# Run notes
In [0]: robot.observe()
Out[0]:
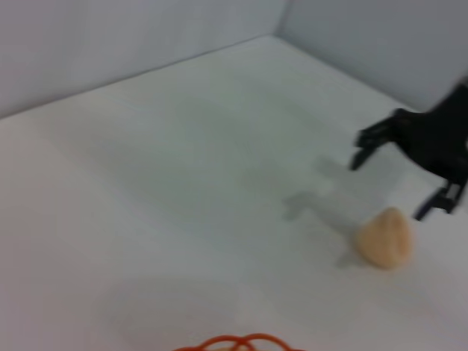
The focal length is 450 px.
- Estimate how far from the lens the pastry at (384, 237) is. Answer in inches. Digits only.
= 17.7
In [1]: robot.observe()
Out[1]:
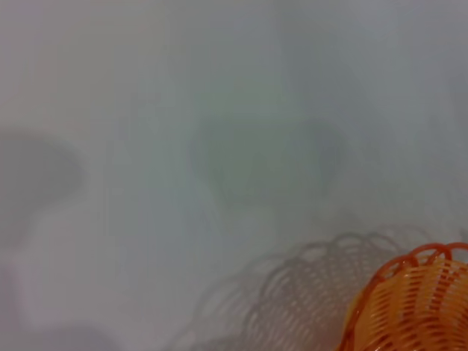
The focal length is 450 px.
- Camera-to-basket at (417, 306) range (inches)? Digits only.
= 10.0
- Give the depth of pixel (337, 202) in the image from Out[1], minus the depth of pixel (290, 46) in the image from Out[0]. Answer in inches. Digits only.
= -25.2
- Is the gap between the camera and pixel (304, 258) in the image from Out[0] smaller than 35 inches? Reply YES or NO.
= YES
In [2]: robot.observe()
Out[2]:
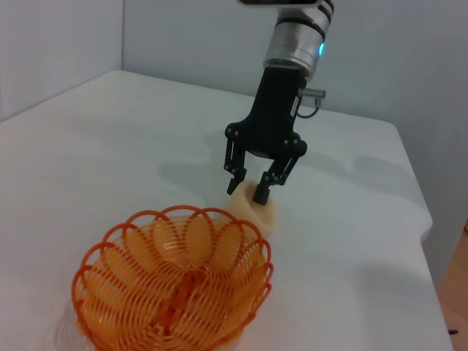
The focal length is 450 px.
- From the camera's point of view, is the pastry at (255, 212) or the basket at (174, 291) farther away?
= pastry
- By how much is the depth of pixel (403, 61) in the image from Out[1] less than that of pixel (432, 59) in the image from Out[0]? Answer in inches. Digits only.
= 18.1
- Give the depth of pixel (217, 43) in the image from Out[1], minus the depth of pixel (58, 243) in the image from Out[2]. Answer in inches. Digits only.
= -5.8
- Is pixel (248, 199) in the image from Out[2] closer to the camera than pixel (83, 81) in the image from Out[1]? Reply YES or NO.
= NO
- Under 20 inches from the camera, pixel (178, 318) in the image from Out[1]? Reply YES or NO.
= YES
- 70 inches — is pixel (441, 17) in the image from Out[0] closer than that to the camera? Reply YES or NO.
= YES
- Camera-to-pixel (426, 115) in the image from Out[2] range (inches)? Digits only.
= 34.4
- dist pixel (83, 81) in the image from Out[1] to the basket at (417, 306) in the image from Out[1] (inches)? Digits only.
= 8.3
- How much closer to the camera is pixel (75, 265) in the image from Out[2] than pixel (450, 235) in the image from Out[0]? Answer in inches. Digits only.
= 7.1
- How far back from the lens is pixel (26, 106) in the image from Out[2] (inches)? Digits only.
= 26.3
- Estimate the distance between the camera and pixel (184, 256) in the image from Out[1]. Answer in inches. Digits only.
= 8.6
